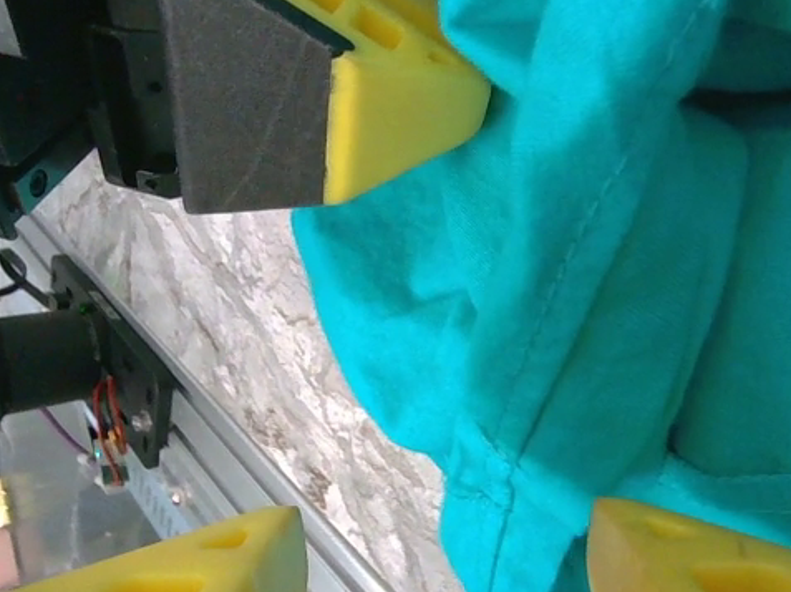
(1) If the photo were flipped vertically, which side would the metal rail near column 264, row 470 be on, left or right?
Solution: left
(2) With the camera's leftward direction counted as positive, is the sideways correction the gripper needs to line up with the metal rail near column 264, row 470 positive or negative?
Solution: positive
